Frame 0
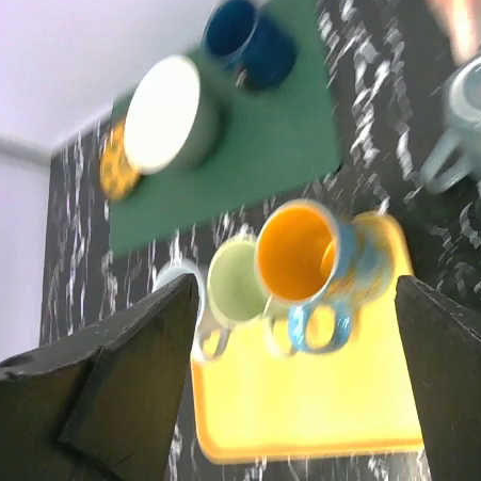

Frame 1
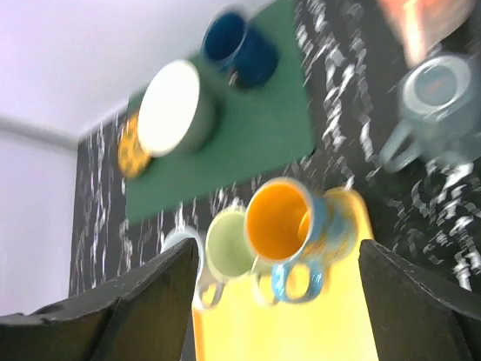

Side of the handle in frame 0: right.
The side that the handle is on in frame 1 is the right.
